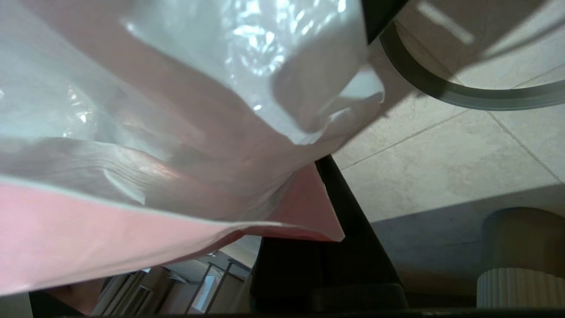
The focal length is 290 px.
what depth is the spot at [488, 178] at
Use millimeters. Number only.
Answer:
428
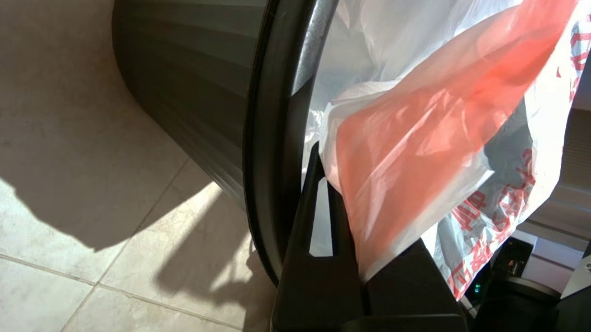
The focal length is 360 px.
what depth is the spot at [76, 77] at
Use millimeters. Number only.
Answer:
279
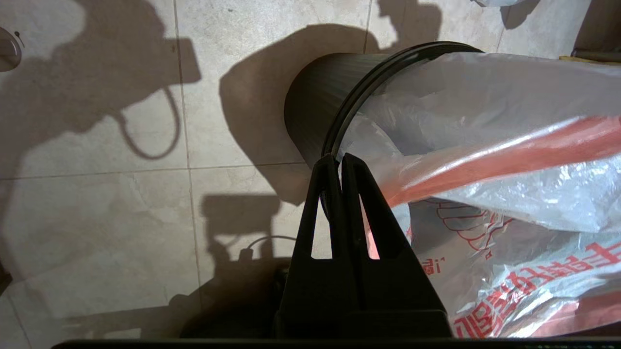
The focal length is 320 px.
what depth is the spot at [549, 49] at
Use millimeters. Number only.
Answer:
644
